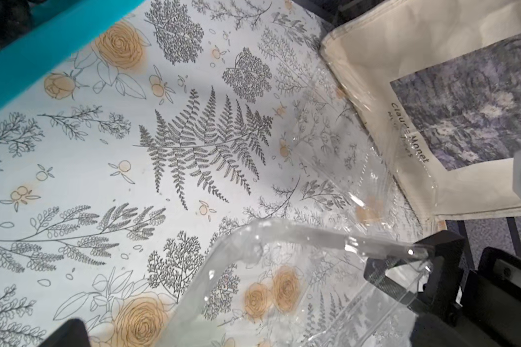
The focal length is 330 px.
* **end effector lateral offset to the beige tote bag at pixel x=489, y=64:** Right by 0.269 m.
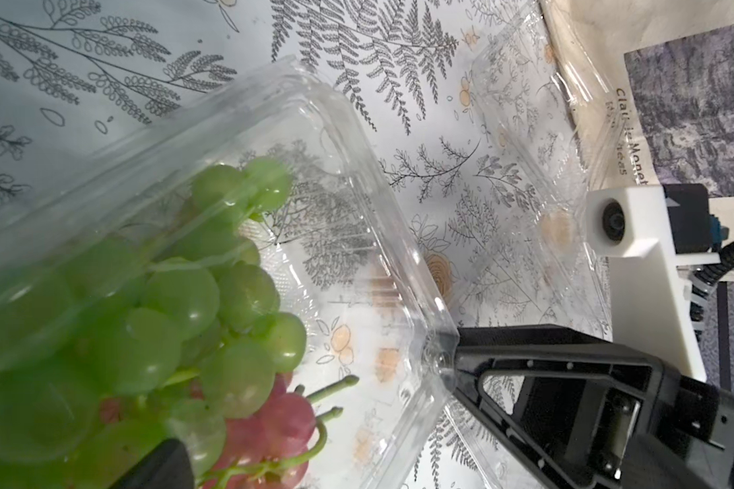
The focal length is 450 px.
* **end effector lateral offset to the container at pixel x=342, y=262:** Left by 0.029 m.
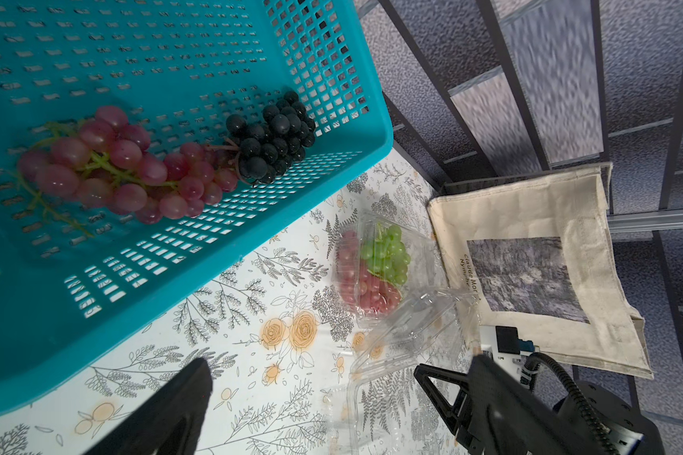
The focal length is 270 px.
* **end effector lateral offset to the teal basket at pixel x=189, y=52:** Left by 0.142 m.
